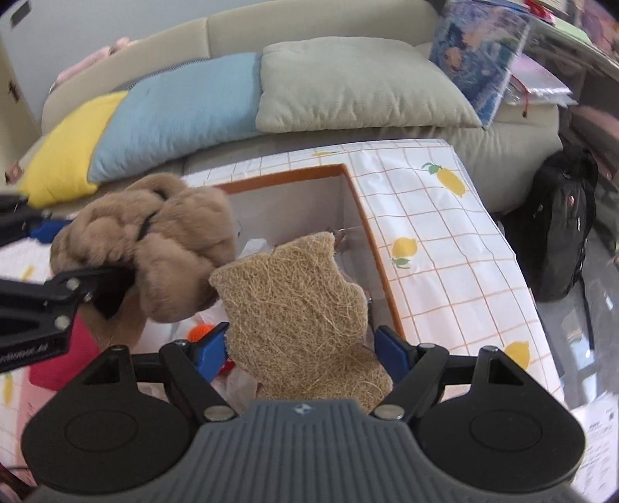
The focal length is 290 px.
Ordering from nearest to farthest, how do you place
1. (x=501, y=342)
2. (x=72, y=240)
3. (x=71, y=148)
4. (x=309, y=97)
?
(x=72, y=240)
(x=501, y=342)
(x=309, y=97)
(x=71, y=148)

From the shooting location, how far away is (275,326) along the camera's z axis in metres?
0.124

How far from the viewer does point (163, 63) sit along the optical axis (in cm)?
86.6

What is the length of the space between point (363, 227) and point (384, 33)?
3.625 ft

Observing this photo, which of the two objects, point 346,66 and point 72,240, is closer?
point 72,240

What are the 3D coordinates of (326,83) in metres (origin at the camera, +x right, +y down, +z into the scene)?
(0.037, -0.322, 0.458)

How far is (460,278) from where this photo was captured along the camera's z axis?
0.309 m

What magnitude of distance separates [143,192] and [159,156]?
0.439 meters

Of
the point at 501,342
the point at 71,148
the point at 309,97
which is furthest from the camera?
the point at 71,148

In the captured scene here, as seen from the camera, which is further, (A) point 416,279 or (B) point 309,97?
(B) point 309,97

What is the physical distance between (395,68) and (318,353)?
0.581 metres

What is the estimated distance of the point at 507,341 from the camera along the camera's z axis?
10.05 inches

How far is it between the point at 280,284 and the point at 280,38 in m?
1.134

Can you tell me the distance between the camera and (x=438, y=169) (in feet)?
1.437

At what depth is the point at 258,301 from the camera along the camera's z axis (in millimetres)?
123

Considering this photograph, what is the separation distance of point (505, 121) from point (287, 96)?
53.8 centimetres

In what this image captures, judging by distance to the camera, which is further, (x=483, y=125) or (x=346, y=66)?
(x=483, y=125)

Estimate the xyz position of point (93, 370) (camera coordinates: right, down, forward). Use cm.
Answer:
(-6.0, 3.1, 6.2)

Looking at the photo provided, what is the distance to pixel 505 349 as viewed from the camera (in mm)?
250

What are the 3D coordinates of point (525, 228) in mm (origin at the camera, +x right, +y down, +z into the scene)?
(568, -83, 586)

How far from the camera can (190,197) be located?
0.148 m

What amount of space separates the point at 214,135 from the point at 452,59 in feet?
2.017

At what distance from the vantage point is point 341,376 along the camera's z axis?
0.412 feet
